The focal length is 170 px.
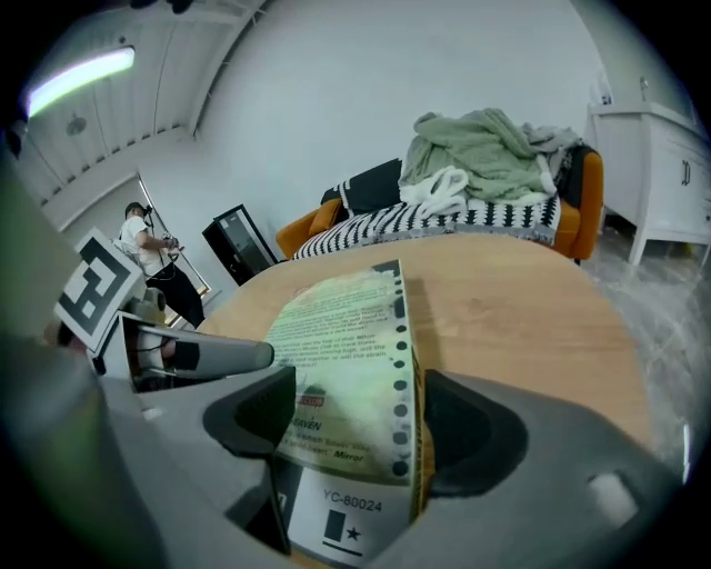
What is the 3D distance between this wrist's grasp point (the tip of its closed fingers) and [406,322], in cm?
4.9

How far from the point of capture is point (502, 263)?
0.535 ft

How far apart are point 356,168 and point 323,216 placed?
464 millimetres

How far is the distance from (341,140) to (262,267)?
1603 millimetres

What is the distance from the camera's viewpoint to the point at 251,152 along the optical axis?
1419 mm

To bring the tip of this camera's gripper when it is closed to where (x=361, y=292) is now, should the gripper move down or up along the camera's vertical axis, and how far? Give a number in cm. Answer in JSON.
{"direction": "up", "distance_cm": 4.6}

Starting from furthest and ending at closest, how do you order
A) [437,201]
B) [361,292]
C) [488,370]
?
1. [437,201]
2. [361,292]
3. [488,370]

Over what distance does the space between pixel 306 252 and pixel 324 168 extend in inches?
31.97

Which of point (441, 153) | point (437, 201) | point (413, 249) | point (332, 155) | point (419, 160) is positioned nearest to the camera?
point (413, 249)

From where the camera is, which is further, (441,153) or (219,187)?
(219,187)

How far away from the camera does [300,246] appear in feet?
3.875

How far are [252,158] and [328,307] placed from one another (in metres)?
2.278

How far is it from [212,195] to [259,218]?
91.2 centimetres

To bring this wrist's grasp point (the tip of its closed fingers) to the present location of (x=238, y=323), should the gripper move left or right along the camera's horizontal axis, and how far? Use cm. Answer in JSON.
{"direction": "left", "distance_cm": 28.2}

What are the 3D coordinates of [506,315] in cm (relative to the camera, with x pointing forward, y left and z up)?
(11.8, -13.1, -2.6)

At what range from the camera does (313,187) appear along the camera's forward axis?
55.72 inches

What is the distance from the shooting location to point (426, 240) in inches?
11.35

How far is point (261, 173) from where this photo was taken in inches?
61.68

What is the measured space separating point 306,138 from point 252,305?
4.876 ft

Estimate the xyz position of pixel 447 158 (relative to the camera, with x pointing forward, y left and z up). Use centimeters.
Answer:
(61.8, -42.1, 59.4)

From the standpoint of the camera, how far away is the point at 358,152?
1.057m

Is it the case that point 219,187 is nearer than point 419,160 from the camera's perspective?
No

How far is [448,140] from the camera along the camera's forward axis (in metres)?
0.561

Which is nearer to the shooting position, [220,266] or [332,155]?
[332,155]

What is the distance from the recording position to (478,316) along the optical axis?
0.131 m

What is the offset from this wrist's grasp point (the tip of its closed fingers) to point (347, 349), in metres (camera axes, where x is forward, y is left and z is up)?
(0.015, 0.000, 0.005)

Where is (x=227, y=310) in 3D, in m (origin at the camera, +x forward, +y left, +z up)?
(0.493, 0.446, -0.087)
